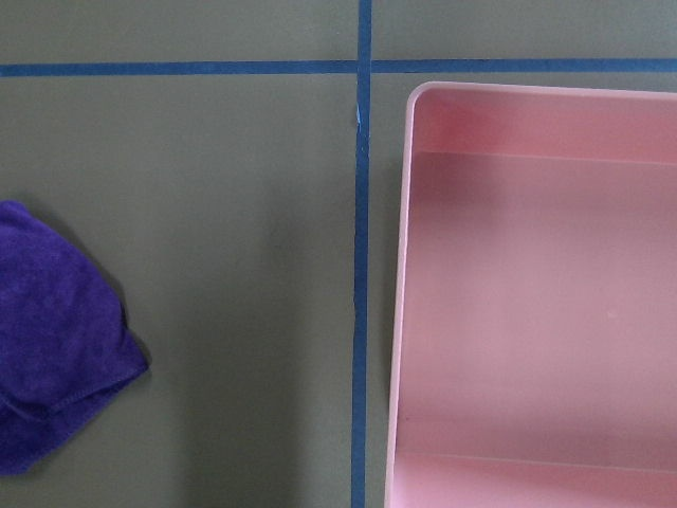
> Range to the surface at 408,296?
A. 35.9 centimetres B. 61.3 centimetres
A.
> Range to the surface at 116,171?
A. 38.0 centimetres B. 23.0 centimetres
A.
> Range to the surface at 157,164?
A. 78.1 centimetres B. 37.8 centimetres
B.
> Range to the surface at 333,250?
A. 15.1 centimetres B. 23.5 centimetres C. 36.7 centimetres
C.
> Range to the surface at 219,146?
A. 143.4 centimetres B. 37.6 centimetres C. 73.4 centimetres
B.
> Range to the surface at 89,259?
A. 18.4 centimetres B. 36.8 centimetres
B.
